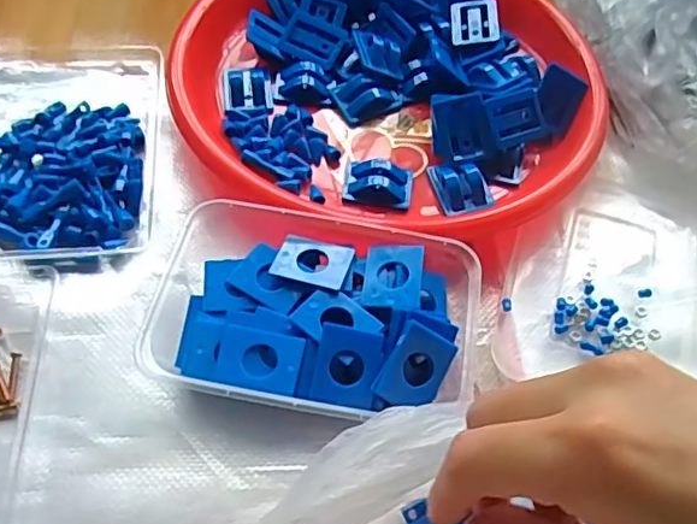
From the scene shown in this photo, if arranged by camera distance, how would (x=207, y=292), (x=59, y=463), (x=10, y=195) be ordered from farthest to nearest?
(x=10, y=195) > (x=207, y=292) > (x=59, y=463)

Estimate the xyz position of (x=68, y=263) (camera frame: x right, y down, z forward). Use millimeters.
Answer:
(-164, 1, 407)

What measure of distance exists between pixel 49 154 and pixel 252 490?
25.6 centimetres

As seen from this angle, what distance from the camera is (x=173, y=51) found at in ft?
1.555

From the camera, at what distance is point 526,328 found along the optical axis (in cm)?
40.0

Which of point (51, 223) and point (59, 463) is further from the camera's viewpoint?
point (51, 223)

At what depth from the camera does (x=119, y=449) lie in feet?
1.137

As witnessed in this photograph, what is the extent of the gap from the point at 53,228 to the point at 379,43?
253 millimetres

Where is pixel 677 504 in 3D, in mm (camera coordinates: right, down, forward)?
(79, 58, 163)

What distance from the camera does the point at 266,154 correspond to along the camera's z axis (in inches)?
17.84

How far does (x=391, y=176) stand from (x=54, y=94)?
9.85 inches

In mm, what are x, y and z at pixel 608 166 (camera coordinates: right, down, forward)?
(194, -71, 503)

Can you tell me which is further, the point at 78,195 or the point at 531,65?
the point at 531,65

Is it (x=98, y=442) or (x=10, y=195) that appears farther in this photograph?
(x=10, y=195)

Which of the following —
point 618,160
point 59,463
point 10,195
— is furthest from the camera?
point 618,160

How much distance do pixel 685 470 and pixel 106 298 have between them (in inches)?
12.59

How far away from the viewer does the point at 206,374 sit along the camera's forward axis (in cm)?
34.6

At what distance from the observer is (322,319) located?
0.361m

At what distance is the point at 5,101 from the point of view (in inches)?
18.78

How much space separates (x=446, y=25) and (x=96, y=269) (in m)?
0.307

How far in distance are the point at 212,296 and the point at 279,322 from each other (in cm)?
4.1

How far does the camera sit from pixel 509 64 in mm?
506

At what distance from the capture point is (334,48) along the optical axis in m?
0.506
